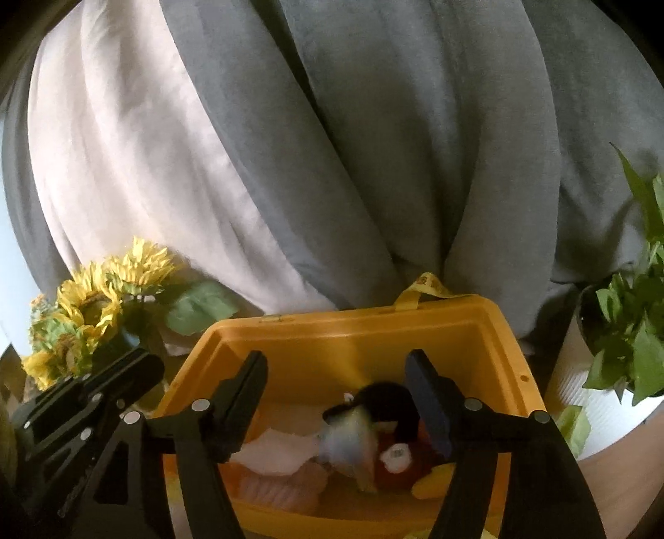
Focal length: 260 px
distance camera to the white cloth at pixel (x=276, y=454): 18 centimetres
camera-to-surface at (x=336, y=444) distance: 18 centimetres
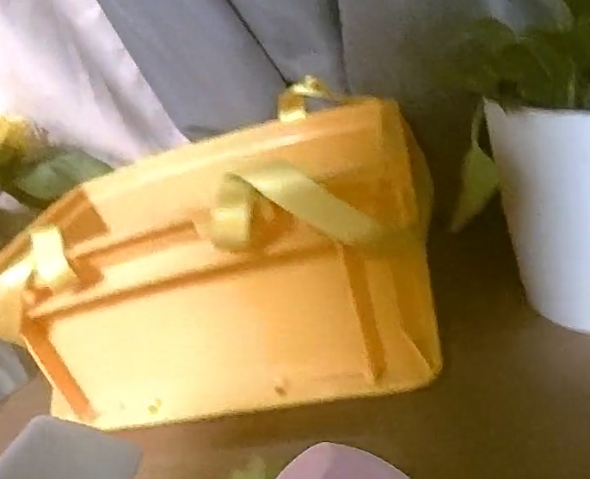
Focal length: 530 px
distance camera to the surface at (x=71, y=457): 14 centimetres
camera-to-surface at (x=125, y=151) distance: 51 centimetres
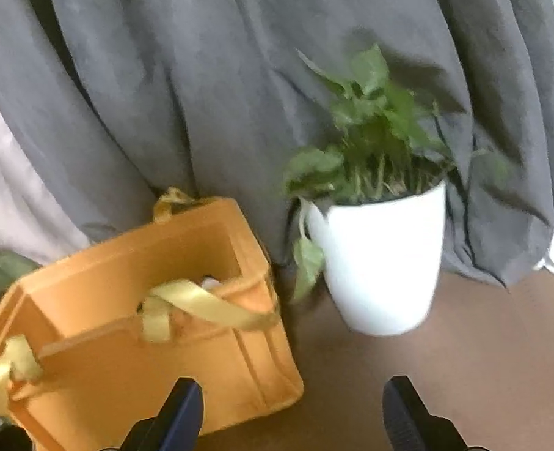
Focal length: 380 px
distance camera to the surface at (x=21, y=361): 22 centimetres
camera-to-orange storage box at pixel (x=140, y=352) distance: 25 centimetres
